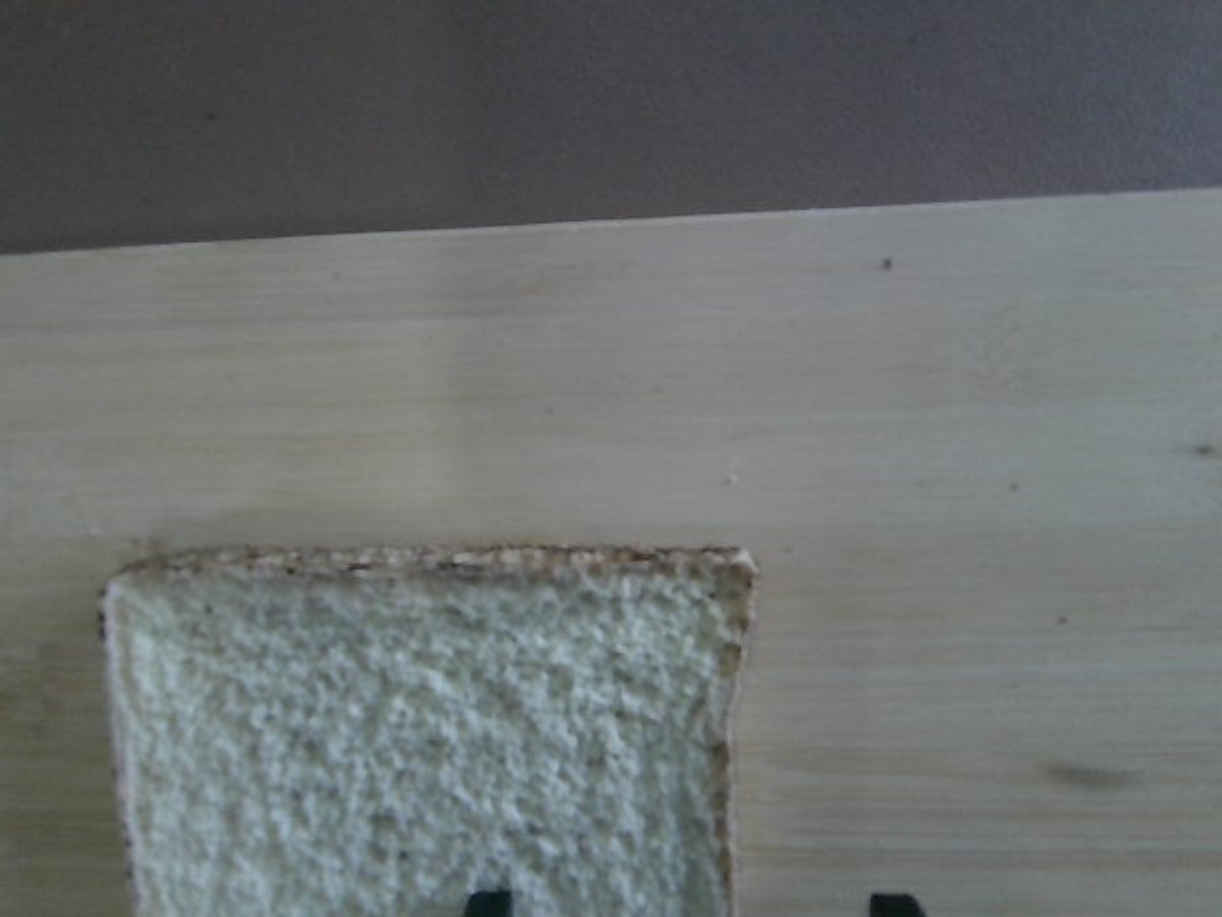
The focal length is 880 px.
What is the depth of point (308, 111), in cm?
17.4
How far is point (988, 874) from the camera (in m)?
0.154
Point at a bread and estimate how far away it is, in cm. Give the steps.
Position in the image: (379, 730)
Endpoints: (113, 732), (728, 732)
Apparent size = 728 - 113 = 615 px
True size: about 10.8 cm
Distance from the camera = focal length * true size / apparent size = 880 * 10.8 / 615 = 15.5 cm
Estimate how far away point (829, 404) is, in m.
0.155
